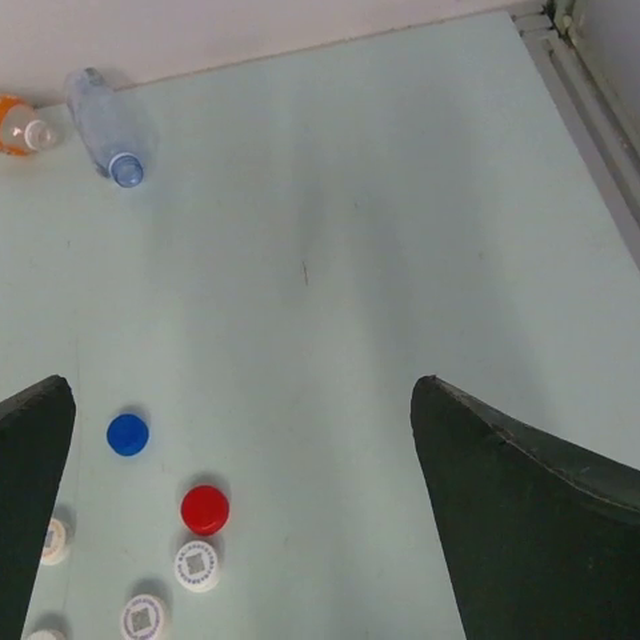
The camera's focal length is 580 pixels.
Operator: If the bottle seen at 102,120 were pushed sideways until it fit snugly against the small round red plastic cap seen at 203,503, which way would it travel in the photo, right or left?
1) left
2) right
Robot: 2)
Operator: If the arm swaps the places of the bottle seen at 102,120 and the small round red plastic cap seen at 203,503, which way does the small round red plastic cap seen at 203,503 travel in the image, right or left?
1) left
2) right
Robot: 1)
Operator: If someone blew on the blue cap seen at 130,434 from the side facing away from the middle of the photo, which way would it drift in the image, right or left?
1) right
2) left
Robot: 1)
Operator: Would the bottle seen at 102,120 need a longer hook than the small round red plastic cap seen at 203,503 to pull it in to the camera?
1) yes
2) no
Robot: 1)
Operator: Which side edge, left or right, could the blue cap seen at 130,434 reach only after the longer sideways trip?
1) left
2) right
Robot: 2)
